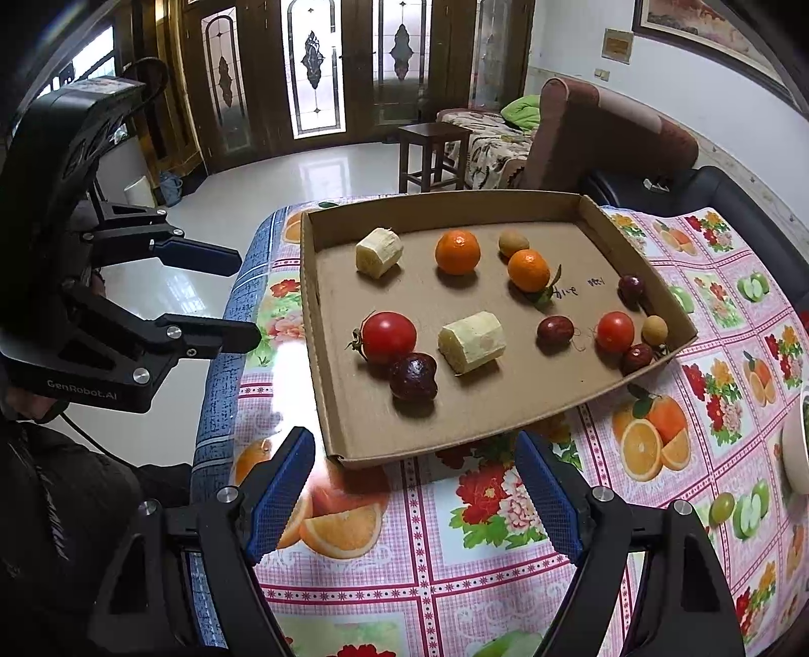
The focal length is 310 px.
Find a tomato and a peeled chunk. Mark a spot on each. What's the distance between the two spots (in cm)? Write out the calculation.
Tomato: pixel (388, 336), depth ≈ 17.7 cm
Peeled chunk: pixel (472, 341), depth ≈ 17.7 cm
Offset in the image plane ≈ 4.8 cm
Depth offset = 17.7 - 17.7 = 0.0 cm
Distance = sqrt(offset in the image plane^2 + depth offset^2) = sqrt(4.8^2 + 0.0^2) = 4.8 cm
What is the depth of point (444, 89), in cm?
219.1
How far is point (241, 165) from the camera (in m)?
2.365
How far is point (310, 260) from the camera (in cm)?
22.1
